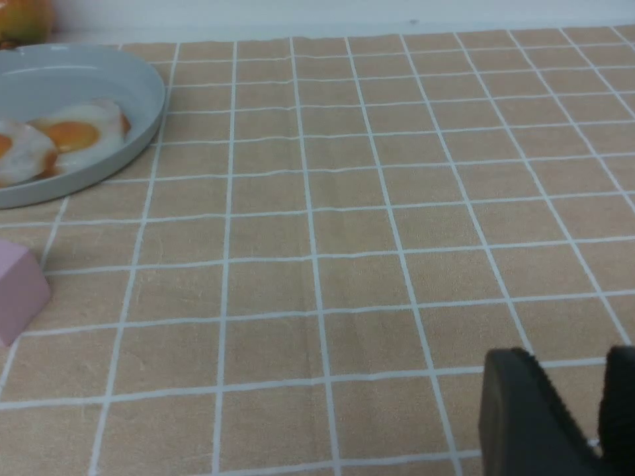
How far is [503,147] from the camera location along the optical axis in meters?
0.416

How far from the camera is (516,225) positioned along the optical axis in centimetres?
35.7

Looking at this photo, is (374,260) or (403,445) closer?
(403,445)

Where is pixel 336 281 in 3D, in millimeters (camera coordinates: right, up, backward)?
(10, -23, -322)

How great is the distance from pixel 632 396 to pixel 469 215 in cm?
26.0

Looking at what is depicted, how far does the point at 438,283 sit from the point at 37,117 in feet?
0.984

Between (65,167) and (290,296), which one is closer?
(290,296)

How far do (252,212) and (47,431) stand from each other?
0.162 meters

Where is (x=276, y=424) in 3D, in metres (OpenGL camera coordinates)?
(-0.018, -0.081, -0.260)

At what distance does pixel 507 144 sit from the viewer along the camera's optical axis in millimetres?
418

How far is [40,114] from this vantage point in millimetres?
426

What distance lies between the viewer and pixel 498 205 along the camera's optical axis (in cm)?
37.0

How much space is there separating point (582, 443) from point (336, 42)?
1.600ft

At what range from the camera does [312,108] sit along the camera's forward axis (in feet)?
1.467

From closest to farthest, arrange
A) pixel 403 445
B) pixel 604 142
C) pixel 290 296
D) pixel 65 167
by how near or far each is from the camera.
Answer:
pixel 403 445, pixel 290 296, pixel 65 167, pixel 604 142

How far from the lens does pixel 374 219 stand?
0.359 meters

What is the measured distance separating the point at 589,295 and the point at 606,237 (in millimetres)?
51

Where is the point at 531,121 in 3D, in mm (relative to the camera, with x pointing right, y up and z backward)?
(156, 85, -441)

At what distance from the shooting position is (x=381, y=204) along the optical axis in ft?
1.211

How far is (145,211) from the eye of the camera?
0.360 metres

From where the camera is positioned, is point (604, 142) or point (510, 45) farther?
point (510, 45)

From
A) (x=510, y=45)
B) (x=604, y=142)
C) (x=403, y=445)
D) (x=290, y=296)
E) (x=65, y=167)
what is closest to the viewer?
(x=403, y=445)

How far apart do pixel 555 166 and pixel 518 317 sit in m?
0.141
